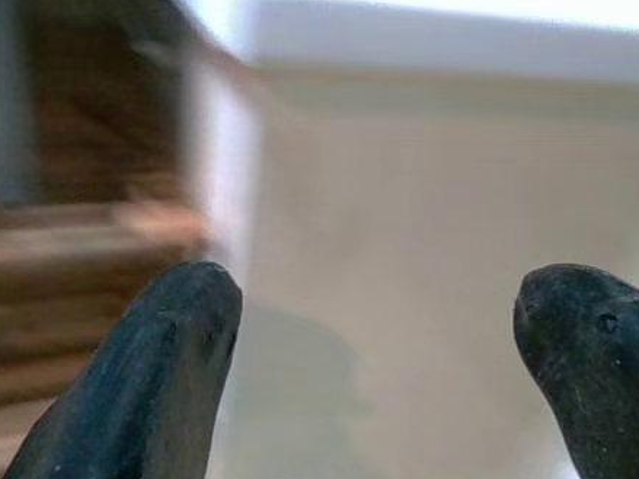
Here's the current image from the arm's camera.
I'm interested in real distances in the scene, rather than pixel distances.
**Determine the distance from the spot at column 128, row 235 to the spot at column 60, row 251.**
4.2 centimetres

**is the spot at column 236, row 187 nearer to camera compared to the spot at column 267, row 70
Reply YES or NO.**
NO

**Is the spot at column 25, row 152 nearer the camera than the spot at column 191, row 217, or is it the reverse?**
the spot at column 25, row 152

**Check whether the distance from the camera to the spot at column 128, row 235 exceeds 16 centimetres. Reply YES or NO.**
YES

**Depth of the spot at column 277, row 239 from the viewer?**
36.9 centimetres

